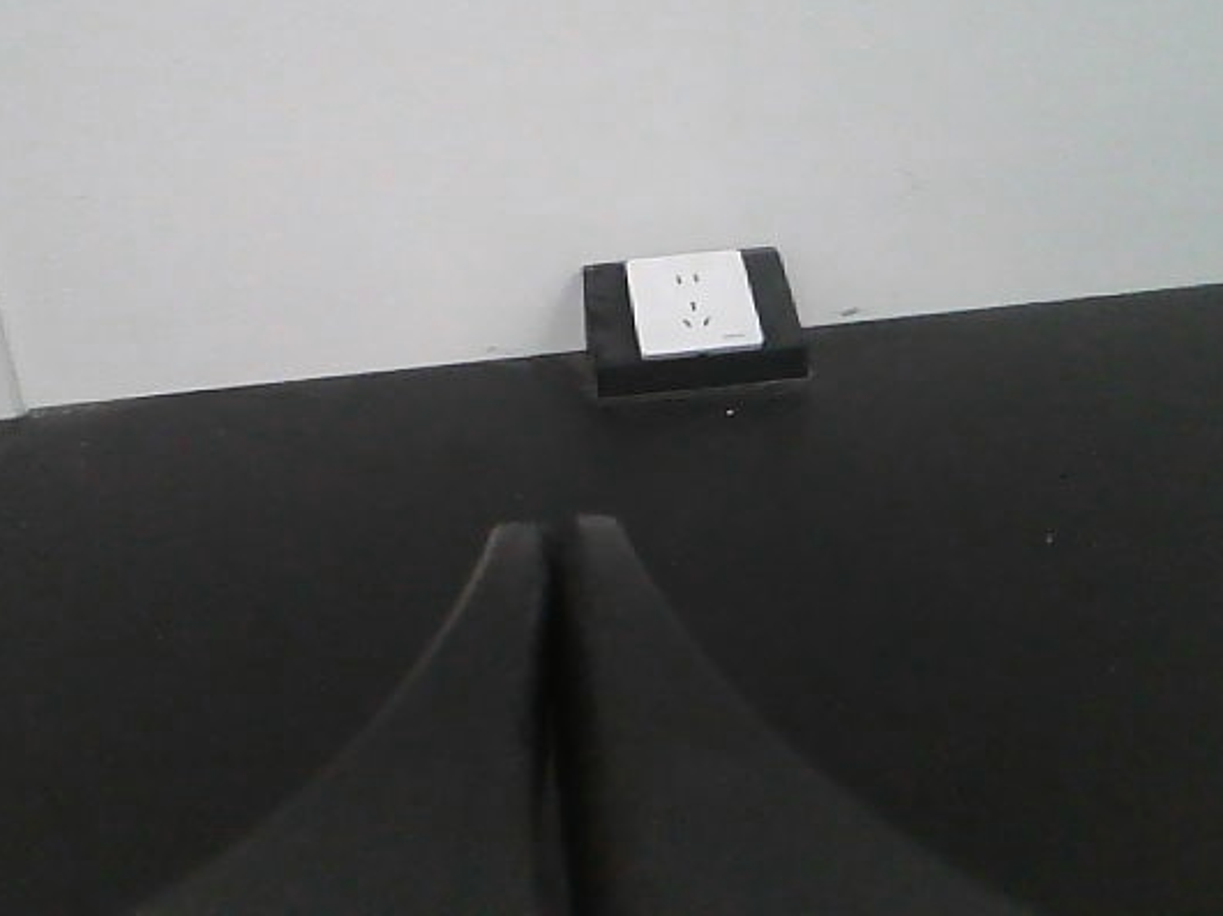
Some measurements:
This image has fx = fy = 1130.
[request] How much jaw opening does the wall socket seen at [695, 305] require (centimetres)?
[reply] 8.7 centimeters.
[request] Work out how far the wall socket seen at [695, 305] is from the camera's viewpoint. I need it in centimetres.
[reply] 80.1 centimeters.
